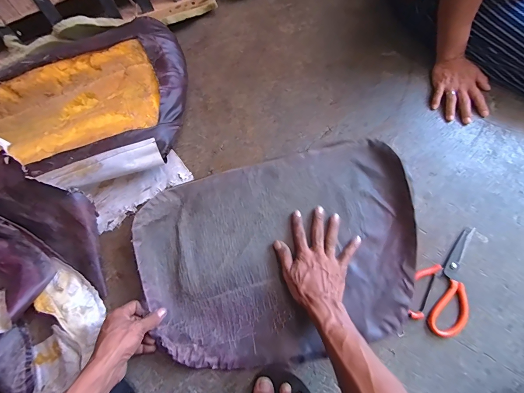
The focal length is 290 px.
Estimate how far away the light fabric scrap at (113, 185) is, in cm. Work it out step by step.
Endpoints: (35, 177), (193, 178)
Actual span ≈ 31.0 cm
Span in pixels = √((193 - 35)² + (178 - 177)²) = 158 px
Distance from the camera = focal length × actual span / span in pixels = 290 × 31.0 / 158 = 56.9 cm
